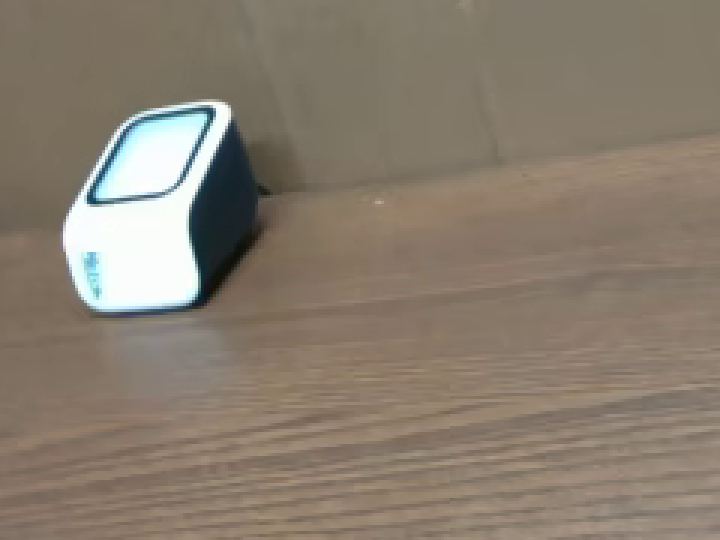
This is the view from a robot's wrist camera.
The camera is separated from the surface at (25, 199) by 81 centimeters.
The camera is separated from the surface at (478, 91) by 63 centimeters.
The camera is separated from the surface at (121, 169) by 63 centimeters.
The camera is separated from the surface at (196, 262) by 58 centimeters.
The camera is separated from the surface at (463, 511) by 37 centimeters.
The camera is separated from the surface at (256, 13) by 65 centimeters.
